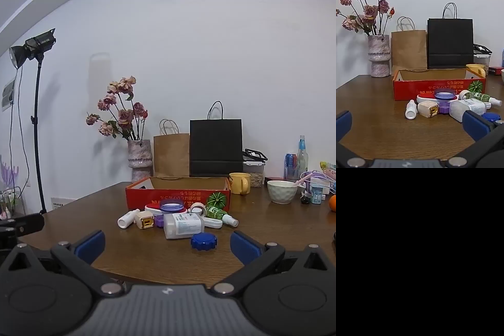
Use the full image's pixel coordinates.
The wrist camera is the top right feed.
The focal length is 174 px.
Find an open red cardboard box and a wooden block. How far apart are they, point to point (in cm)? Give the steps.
Open red cardboard box: pixel (439, 84), depth ≈ 58.6 cm
Wooden block: pixel (428, 108), depth ≈ 45.1 cm
Offset in the image plane ≈ 7.5 cm
Depth offset = 58.6 - 45.1 = 13.5 cm
Straight-line distance = √(offset in the image plane² + depth offset²) = √(7.5² + 13.5²) = 15.4 cm
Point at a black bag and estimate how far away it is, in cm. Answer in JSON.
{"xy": [450, 43], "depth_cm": 93.3}
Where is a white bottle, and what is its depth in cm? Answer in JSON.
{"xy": [410, 110], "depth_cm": 44.6}
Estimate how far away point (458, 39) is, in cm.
92.5
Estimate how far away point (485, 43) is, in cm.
102.6
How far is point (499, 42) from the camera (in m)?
1.015
